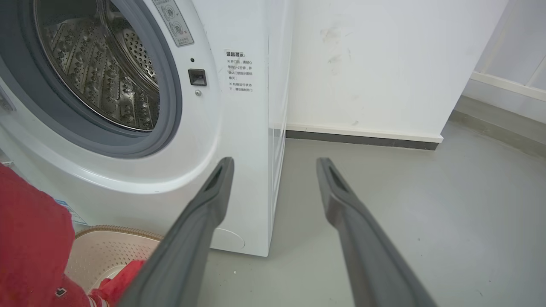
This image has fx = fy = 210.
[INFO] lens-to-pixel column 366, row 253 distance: 6 cm.
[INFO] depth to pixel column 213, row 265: 54 cm.
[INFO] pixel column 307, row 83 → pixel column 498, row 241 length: 81 cm.
